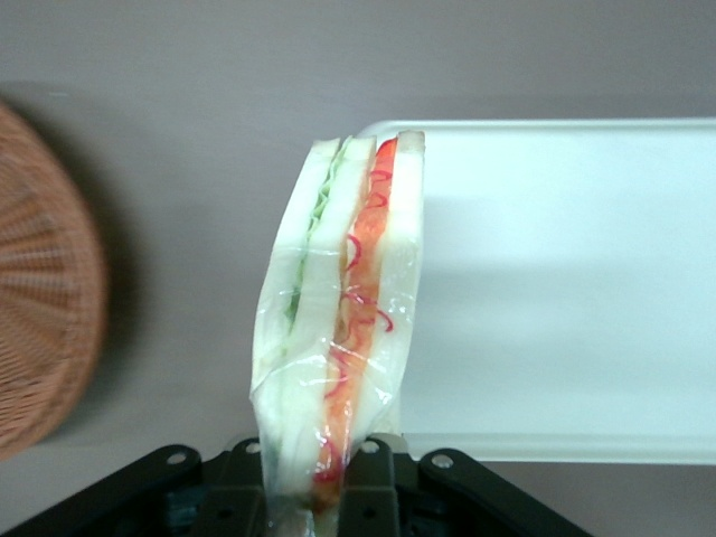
[INFO] camera distance difference point 256,234 vs the sandwich at 340,326: 0.211 metres
[INFO] distance from point 470,395 to the sandwich at 340,326: 0.257 metres
[INFO] point 140,499 or point 470,395 nearer camera: point 140,499
[INFO] range to point 37,228: 0.325 metres
[INFO] point 220,36 camera depth: 0.311 metres
[INFO] distance between point 256,234 and point 78,75: 0.174 metres
[INFO] point 179,254 depth value: 0.340 metres
